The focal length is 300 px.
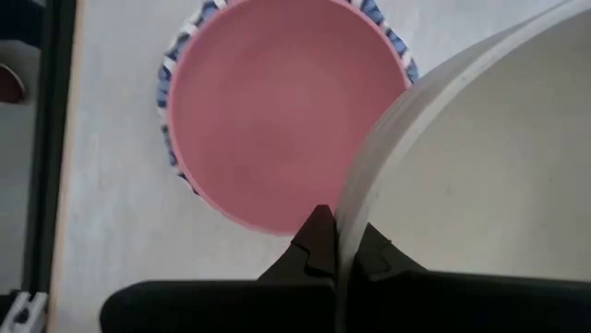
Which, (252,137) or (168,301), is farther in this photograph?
(252,137)

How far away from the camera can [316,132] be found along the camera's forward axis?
0.240 meters

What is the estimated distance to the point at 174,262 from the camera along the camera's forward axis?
24.8 cm

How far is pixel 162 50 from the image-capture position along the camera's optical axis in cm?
22.6

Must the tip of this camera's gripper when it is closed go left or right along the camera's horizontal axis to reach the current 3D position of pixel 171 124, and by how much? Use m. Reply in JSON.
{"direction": "left", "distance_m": 0.080}

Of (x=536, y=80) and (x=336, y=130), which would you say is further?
(x=336, y=130)

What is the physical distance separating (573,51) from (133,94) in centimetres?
25.0

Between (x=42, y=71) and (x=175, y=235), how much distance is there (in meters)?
0.154

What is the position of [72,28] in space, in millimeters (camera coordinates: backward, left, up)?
(-216, 163, 103)

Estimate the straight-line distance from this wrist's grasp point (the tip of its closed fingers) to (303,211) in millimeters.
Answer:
114

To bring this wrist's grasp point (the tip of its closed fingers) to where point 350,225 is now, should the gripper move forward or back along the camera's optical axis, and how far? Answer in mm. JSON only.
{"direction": "back", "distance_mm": 38}

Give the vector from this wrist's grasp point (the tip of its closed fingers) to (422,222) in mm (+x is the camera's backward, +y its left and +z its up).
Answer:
(-7, -38, -2)

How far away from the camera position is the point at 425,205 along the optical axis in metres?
0.114

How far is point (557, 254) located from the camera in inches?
4.93

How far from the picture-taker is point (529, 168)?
0.117 m

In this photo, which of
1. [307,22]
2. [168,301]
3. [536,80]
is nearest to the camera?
[168,301]

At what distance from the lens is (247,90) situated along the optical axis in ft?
0.724

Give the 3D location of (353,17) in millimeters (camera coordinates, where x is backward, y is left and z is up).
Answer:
(-183, -35, 93)

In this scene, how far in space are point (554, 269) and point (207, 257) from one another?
226mm

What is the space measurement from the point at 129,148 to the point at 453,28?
282 mm

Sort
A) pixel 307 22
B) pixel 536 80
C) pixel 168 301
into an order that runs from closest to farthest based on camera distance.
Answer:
1. pixel 168 301
2. pixel 536 80
3. pixel 307 22

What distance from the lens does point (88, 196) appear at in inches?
9.03

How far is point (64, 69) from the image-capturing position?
21.7 cm

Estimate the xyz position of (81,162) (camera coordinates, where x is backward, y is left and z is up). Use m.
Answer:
(-0.226, 0.163, 0.005)

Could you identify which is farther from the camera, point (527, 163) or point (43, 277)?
point (43, 277)

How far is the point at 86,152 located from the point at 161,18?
0.116 m

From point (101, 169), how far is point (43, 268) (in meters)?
0.086
